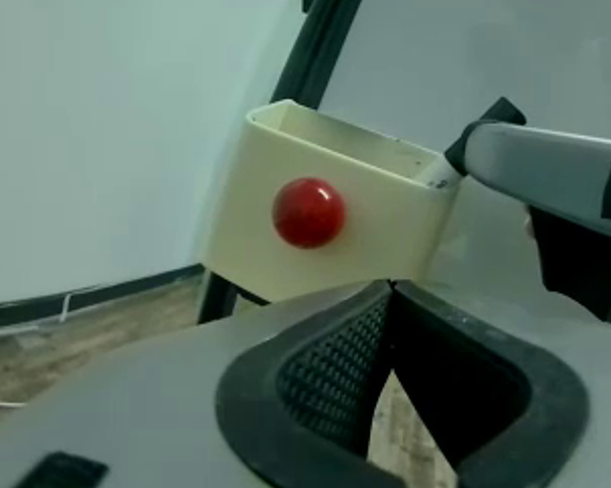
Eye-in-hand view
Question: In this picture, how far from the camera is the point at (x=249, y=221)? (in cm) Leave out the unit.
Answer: 15.3

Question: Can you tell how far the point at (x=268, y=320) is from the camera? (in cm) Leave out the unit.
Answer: 9.6

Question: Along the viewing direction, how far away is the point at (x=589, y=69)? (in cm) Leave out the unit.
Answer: 16.3

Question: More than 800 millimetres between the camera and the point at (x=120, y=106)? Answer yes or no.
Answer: Yes.

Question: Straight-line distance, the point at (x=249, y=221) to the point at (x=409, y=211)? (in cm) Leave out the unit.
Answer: 7.6

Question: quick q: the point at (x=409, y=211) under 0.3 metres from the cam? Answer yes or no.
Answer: Yes.

